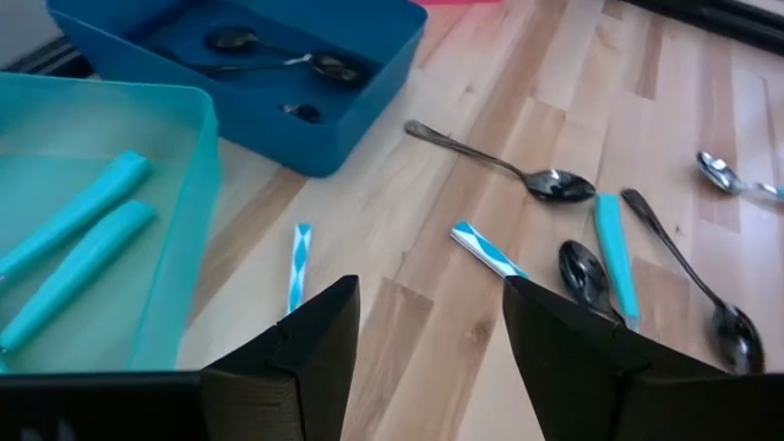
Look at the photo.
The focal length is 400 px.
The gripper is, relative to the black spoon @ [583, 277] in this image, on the left.
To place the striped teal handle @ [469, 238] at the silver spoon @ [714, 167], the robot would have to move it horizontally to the right in the image.
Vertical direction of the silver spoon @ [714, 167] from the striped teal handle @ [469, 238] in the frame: up
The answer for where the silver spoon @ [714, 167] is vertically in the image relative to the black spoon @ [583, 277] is up.
